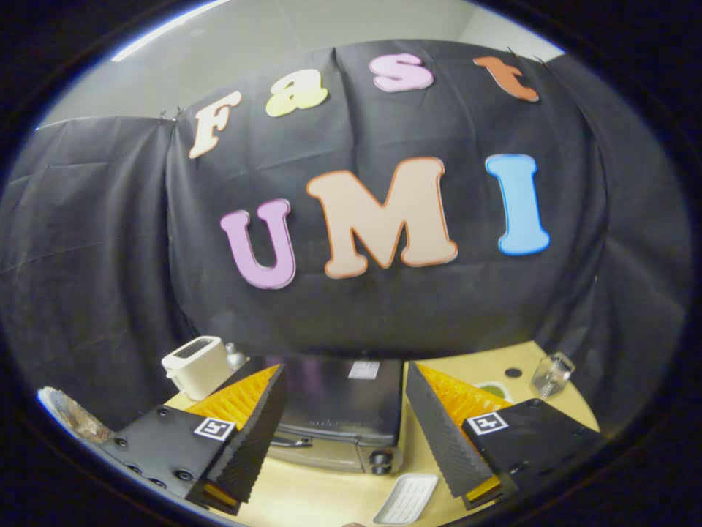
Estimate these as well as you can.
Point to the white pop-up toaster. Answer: column 197, row 364
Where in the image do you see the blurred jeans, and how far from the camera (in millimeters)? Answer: No blurred jeans in view, so I can't say.
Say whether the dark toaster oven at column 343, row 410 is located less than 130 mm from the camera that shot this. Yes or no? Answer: no
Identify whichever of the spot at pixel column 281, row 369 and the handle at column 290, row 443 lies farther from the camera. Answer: the handle at column 290, row 443
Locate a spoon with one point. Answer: I'd need a view that shows the spoon, and this one doesn't.
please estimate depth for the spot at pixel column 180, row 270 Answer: That's 791 mm.
